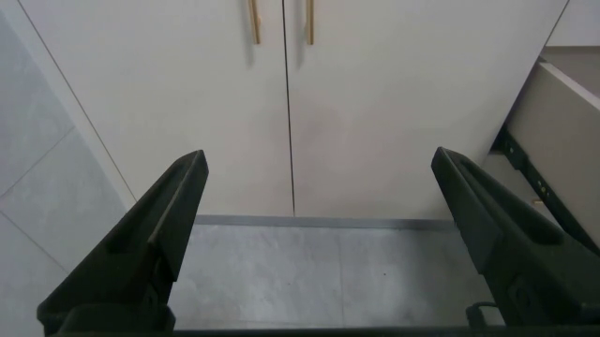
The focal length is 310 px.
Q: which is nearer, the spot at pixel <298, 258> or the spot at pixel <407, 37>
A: spot at pixel <407, 37>
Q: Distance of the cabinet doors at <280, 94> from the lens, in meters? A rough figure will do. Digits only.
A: 0.55
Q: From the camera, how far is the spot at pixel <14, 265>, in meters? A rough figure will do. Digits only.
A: 0.51
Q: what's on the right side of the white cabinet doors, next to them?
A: there's what looks like an open drawer to the right of the doors.
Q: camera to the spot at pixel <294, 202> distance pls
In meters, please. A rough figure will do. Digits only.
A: 0.76
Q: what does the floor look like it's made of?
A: it looks like grey tile.
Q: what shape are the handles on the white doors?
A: long, thin, straight bars
